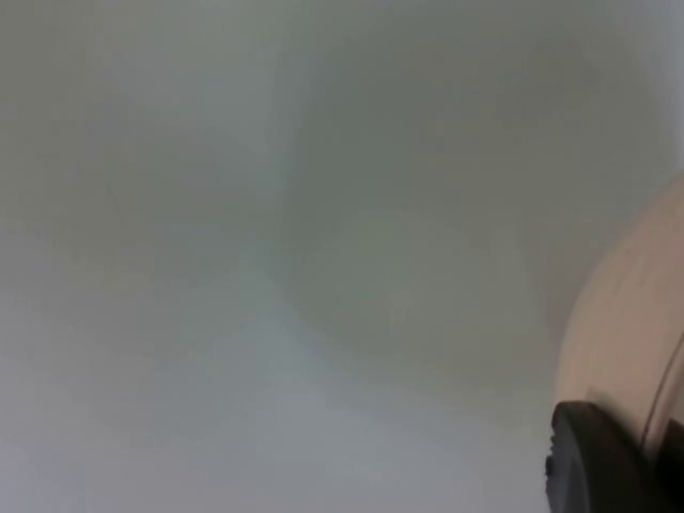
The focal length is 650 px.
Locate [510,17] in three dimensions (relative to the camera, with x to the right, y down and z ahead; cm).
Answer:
(5.2, -8.0, 21.0)

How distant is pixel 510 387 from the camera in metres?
0.231

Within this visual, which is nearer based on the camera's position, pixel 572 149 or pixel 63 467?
pixel 63 467

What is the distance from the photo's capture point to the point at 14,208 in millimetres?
179

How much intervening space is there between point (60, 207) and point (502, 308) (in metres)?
0.143

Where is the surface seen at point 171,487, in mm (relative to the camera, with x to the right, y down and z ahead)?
(-54, 68, 205)

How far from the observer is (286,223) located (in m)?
0.201

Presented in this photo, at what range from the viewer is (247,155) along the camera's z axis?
0.194m

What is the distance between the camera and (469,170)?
21.5 centimetres

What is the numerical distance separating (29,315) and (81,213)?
0.106 feet

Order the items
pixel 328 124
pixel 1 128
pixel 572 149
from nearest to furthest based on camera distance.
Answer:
pixel 1 128, pixel 328 124, pixel 572 149

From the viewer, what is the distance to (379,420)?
221 mm

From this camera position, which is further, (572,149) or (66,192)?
(572,149)

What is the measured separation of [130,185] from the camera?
0.187 meters

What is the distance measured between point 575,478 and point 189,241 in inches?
5.08

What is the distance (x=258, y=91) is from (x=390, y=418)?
0.114m

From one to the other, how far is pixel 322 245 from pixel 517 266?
0.229 ft

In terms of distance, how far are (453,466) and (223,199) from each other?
12.2cm

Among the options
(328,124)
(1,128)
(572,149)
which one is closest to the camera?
(1,128)

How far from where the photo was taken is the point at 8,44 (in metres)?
0.172

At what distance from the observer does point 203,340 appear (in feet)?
0.655

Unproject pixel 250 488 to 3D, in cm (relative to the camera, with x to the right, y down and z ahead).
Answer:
(-3.1, 7.1, 21.2)

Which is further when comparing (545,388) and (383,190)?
(545,388)
